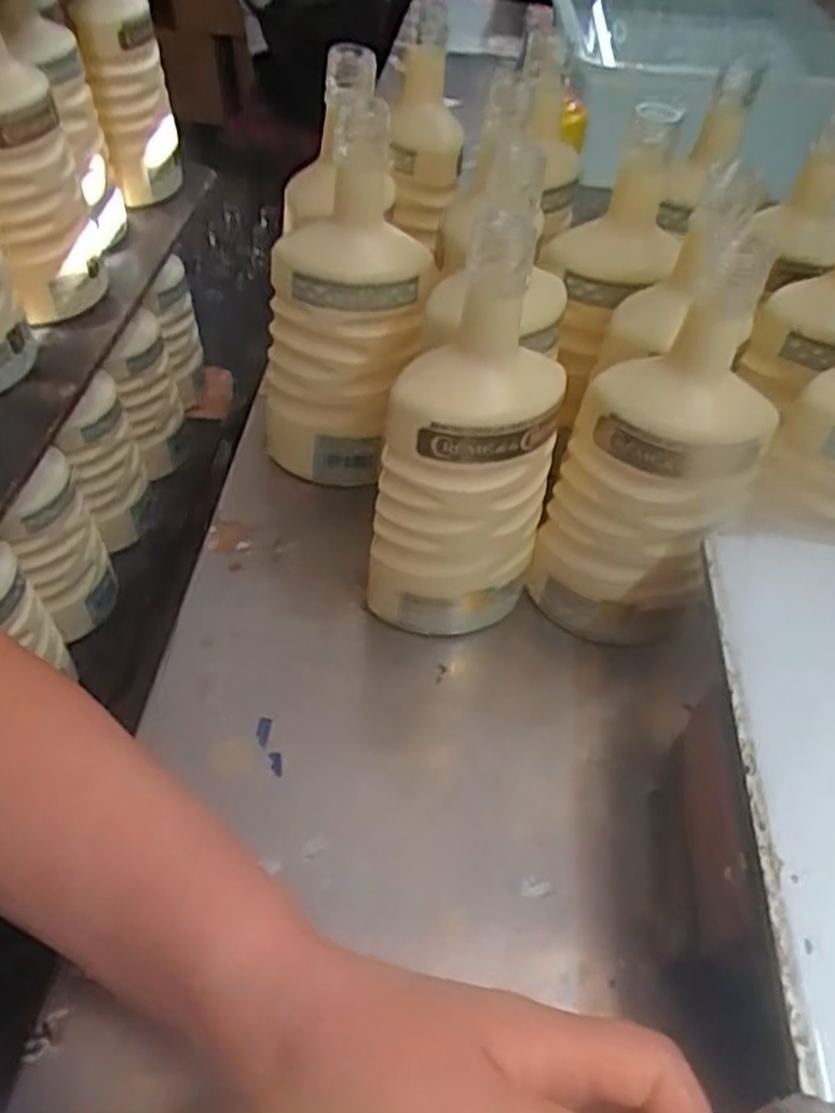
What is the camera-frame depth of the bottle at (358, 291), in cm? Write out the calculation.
Edge pixels: (361, 97), (336, 488)
Physical span across the line of sight ≈ 25.2 cm
Apparent span = √((361 - 336)² + (488 - 97)²) = 392 px
Focal length ≈ 840 px
Depth = focal length · physical span / apparent span = 840 · 25.2 / 392 = 54.0 cm
